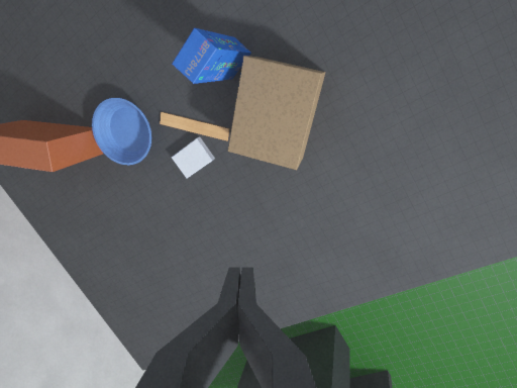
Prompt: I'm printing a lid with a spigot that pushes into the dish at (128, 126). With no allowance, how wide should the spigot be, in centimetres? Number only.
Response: 9.6

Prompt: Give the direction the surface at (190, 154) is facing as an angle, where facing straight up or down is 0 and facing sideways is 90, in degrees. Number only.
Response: 0

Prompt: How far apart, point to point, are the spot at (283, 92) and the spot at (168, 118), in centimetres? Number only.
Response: 20.2

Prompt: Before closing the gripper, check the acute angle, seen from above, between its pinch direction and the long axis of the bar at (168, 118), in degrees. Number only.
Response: 11

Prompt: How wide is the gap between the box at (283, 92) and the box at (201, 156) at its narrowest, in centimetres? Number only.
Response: 5.2

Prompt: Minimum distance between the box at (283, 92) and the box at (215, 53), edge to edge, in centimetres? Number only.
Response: 0.9

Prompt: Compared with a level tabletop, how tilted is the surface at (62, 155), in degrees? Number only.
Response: 90

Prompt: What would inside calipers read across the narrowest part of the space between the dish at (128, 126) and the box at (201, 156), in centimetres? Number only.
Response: 3.4

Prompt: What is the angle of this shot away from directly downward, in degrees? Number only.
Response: 25

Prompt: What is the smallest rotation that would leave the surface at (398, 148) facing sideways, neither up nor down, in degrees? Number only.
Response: 90

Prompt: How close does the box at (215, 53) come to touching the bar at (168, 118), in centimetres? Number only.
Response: 6.9

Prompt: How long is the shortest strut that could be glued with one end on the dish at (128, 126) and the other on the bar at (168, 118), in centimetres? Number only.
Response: 1.5

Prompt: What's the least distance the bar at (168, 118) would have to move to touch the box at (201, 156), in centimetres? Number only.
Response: 0.5

